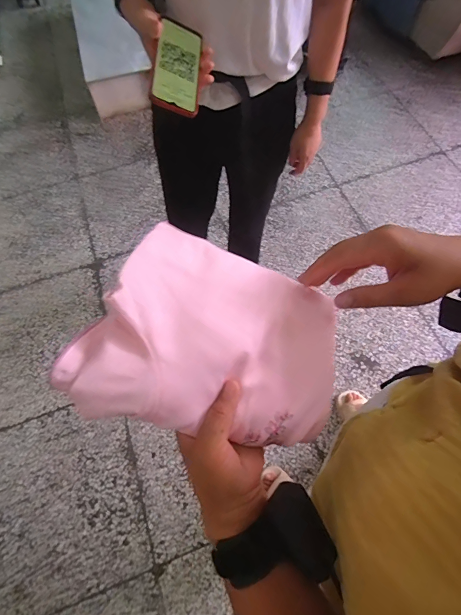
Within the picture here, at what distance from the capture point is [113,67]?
173.7cm

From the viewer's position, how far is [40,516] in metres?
1.144

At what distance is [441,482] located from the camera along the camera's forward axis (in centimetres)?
21.6

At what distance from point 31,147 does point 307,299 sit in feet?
6.812

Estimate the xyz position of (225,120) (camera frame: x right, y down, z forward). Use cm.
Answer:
(-1.3, -43.1, 82.1)

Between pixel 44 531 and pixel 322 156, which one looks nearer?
pixel 44 531

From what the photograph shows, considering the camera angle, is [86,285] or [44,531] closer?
[44,531]

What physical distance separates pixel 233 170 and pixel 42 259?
3.509 feet

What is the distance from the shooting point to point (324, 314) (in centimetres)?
36.7

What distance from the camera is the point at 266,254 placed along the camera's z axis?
155.9 centimetres

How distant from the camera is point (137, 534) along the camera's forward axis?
1119 millimetres

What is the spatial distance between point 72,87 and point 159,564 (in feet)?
7.865

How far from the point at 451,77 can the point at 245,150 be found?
183.3 centimetres

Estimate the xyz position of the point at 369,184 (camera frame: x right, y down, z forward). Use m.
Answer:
(0.665, -0.588, 1.705)

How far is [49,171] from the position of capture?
5.968 ft

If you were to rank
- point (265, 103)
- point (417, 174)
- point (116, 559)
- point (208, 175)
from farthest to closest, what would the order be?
point (417, 174), point (116, 559), point (208, 175), point (265, 103)

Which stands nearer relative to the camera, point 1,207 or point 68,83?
point 1,207

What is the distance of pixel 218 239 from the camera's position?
1647mm

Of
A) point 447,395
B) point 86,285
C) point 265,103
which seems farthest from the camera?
point 86,285

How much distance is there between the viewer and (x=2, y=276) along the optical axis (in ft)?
5.071

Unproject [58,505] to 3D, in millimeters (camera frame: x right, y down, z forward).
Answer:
(-559, 643, 1158)

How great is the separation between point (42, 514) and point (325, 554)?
3.928 ft

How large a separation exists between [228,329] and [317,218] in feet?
4.792
